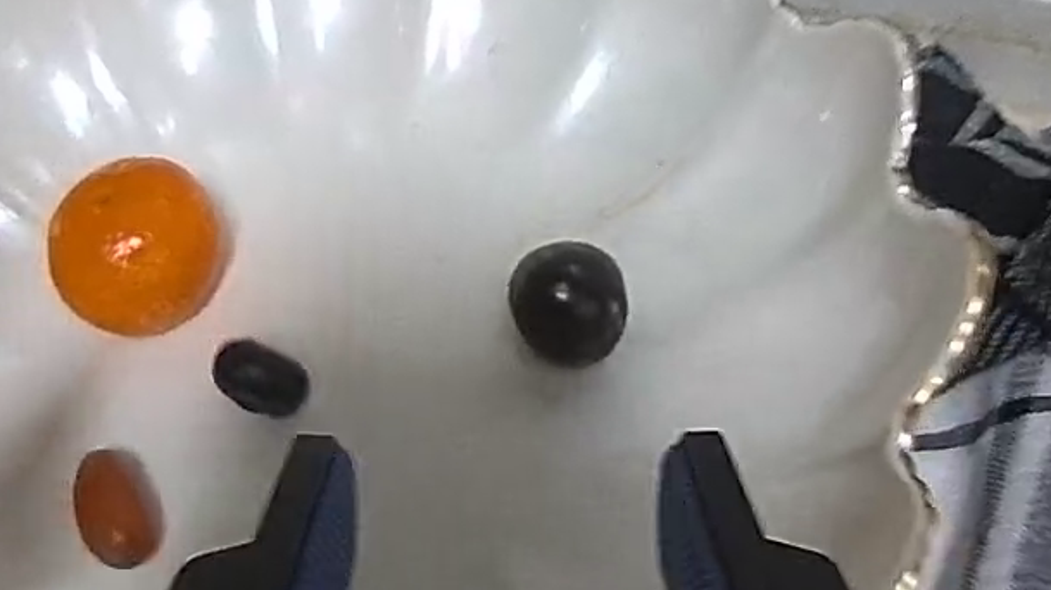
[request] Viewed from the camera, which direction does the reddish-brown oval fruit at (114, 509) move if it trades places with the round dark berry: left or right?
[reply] right
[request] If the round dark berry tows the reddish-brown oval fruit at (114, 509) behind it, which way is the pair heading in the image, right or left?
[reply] right
